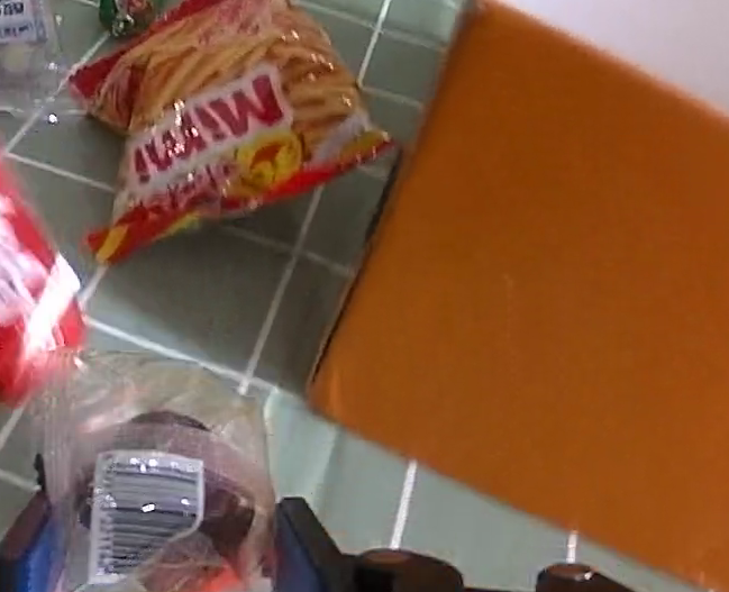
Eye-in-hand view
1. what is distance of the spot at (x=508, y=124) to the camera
Roughly 13.8 centimeters
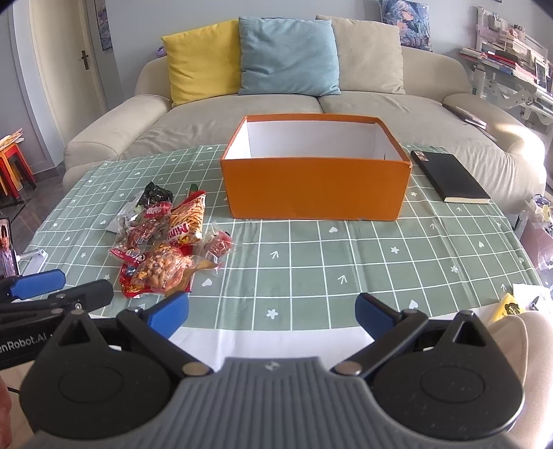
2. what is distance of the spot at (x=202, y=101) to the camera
Roughly 102.3 centimeters
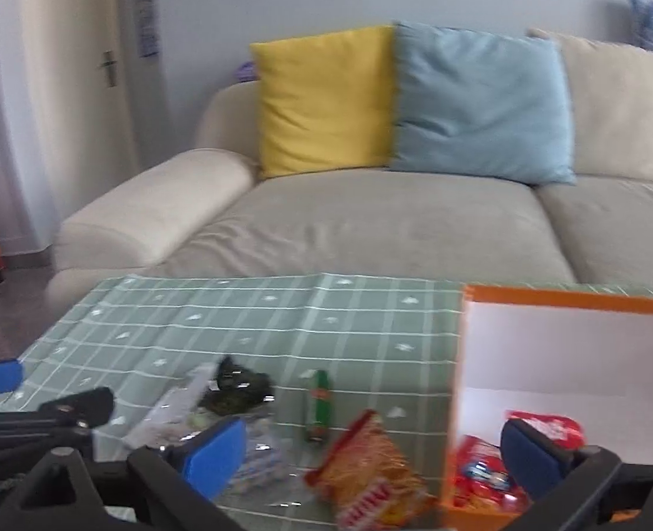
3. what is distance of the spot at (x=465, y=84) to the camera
Roughly 94.7 centimeters
